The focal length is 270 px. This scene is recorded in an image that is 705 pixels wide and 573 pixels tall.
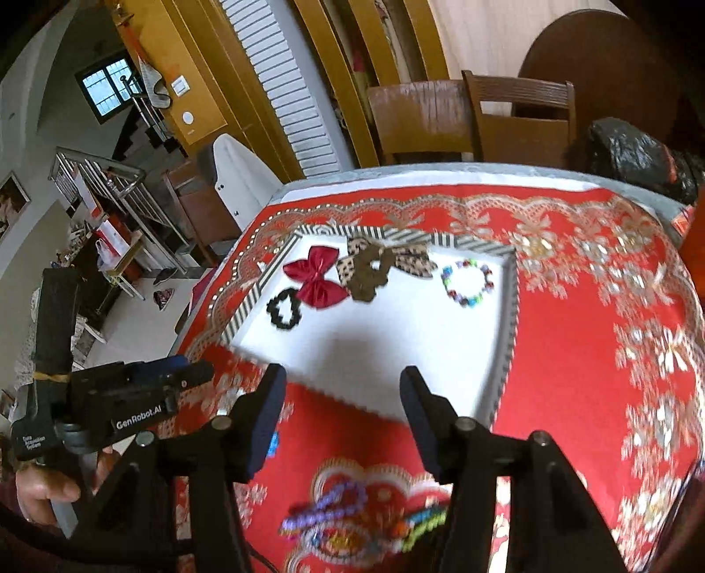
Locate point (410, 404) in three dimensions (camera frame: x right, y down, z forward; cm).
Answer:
(2.9, 4.3, 10.5)

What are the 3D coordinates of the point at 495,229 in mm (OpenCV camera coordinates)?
(231, -107, 343)

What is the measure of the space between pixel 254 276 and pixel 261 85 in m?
0.92

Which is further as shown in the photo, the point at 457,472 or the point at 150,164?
the point at 150,164

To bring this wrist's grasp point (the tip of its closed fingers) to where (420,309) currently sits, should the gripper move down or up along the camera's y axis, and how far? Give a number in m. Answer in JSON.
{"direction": "up", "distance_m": 0.028}

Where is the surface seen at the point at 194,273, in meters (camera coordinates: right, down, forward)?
(-1.243, -0.243, 2.061)

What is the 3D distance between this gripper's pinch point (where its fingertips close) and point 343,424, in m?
0.15

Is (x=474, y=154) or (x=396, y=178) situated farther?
(x=474, y=154)

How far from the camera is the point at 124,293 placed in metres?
2.47

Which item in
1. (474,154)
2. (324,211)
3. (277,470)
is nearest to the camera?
(277,470)

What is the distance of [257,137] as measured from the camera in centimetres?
95.6

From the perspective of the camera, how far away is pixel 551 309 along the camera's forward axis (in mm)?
245

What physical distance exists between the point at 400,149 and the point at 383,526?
3.413 feet

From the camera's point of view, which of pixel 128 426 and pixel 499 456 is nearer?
pixel 499 456

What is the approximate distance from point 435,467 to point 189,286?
2.27m

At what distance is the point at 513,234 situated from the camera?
326 mm

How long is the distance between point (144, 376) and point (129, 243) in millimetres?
2549

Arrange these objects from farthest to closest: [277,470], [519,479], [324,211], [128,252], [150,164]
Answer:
[150,164], [128,252], [324,211], [277,470], [519,479]

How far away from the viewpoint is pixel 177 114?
2.778 feet

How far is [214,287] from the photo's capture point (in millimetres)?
468

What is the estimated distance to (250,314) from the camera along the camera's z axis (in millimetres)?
370

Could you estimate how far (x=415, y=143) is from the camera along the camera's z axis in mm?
821

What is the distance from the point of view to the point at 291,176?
1.16m

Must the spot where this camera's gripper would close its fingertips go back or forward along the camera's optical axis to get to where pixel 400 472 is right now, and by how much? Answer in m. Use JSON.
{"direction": "forward", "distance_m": 0.079}

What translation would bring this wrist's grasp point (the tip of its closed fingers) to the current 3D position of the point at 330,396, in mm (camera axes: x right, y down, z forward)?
(-12, 65, 147)

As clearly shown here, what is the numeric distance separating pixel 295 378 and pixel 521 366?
0.25 metres

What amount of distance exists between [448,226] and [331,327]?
23.3cm
